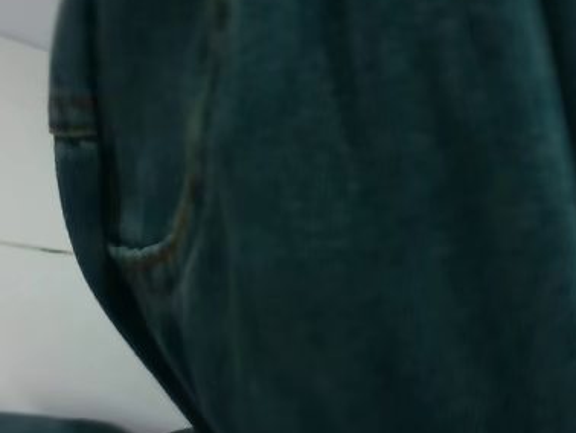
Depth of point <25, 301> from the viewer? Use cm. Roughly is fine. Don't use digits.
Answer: thirty-seven centimetres
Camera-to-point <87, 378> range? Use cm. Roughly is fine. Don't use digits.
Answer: thirty-three centimetres
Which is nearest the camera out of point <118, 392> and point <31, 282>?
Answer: point <118, 392>
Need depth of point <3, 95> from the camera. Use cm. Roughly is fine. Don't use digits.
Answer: seventy-two centimetres
